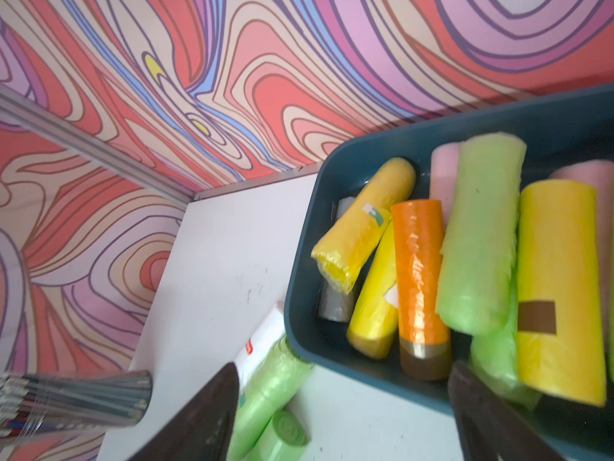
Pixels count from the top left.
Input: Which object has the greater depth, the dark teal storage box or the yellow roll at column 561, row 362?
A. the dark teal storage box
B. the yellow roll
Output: A
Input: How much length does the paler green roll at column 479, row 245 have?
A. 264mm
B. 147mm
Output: B
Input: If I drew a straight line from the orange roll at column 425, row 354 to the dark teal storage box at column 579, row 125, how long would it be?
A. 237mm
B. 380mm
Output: A
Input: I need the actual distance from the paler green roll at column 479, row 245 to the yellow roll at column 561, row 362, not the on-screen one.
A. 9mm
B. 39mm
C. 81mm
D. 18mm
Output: C
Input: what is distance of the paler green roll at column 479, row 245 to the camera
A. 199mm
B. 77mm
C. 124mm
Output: A
